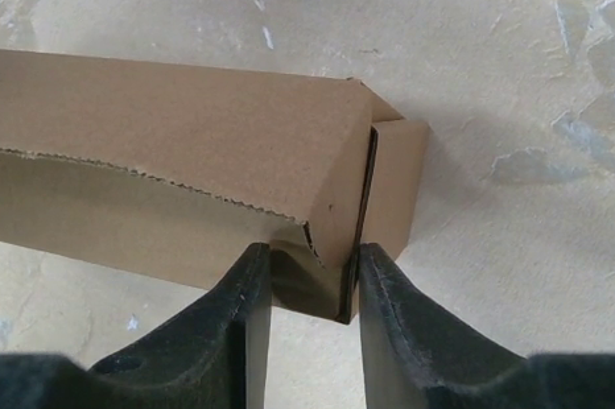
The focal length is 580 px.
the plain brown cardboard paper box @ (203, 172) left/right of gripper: Left.
